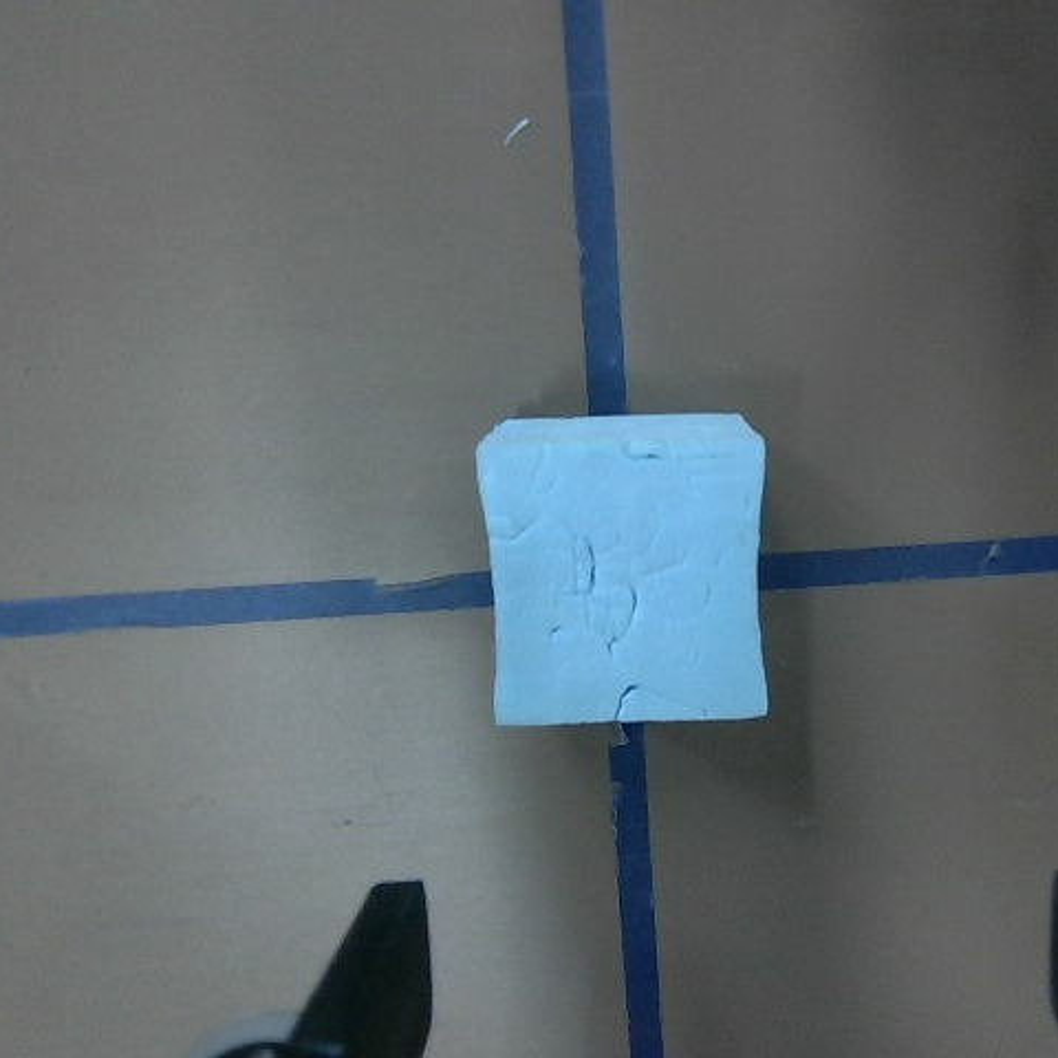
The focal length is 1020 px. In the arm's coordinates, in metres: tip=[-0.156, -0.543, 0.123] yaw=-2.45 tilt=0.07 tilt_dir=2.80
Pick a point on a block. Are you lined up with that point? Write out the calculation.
Block: pixel (620, 516)
Where the gripper would land: (687, 671)
Error right in the image ≈ -0.017 m
Error up in the image ≈ 0.052 m
Image right, in the arm's axes = (cos(yaw), sin(yaw)) = (cos(-2.45), sin(-2.45)) = (-0.770, -0.638)
Image up, in the arm's axes = (-sin(yaw), cos(yaw)) = (0.638, -0.770)
Move = error right * image right + error up * image up = -0.017 * (-0.770, -0.638) + 0.052 * (0.638, -0.770) = (0.046, -0.029) m
New position = tip + move = (-0.156, -0.543) + (0.046, -0.029) = (-0.110, -0.572) m
Length of the move = sqrt(0.046^2 + (-0.029)^2) = 0.054 m
Lined up (within 0.02 m)? 0.054 >= 0.02, so no
